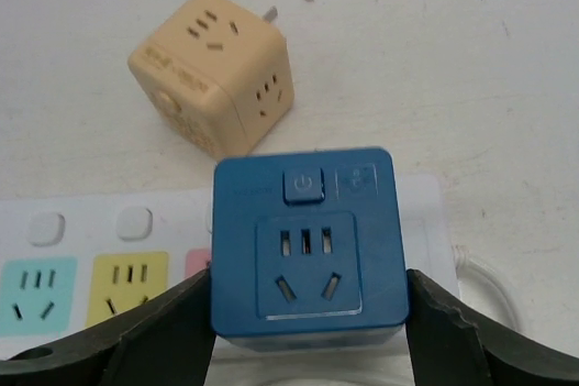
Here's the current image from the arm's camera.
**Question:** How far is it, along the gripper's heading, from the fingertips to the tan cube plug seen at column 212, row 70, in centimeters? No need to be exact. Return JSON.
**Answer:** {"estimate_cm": 10}

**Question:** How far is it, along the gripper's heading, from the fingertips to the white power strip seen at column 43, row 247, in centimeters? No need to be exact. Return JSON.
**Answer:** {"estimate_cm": 4}

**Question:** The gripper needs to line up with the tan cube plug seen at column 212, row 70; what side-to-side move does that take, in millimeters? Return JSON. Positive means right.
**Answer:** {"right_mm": -48}

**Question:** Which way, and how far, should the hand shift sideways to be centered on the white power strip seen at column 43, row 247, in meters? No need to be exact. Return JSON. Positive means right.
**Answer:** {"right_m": -0.13}

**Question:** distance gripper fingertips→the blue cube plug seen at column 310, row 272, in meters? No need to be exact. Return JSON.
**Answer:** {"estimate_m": 0.02}

